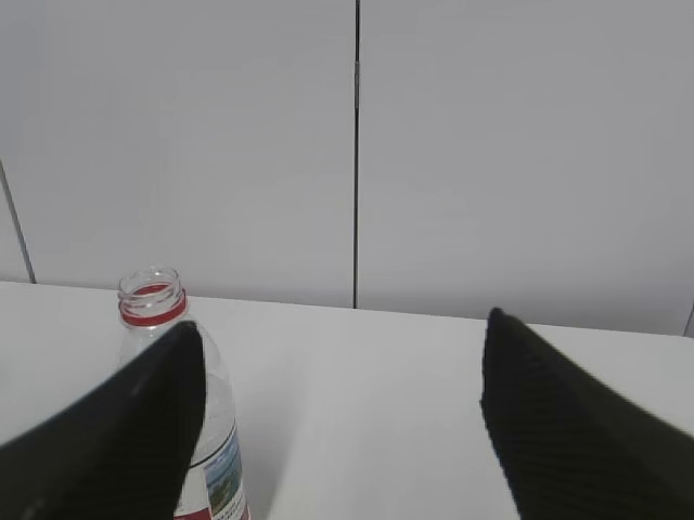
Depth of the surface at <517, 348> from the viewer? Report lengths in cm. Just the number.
10.1
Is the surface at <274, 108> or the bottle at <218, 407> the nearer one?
bottle at <218, 407>
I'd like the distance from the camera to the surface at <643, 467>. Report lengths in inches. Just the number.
2.6
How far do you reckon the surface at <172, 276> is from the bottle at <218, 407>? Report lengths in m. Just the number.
0.078
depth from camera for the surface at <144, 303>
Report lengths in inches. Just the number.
10.1
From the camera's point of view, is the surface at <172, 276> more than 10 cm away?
yes
